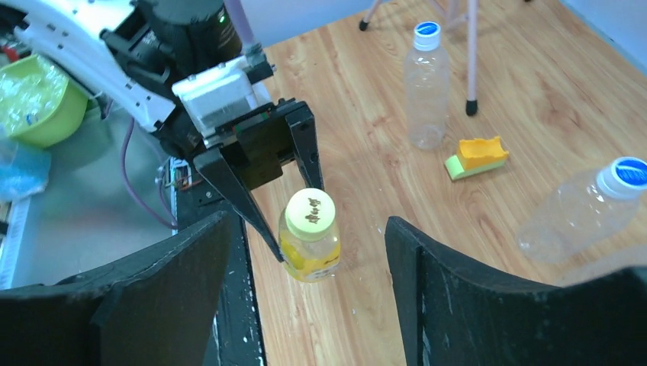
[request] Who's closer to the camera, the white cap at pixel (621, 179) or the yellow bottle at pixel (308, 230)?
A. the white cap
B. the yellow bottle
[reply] B.
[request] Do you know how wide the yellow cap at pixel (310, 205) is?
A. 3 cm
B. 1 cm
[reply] A.
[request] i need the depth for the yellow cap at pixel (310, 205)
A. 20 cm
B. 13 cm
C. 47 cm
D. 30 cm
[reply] A.
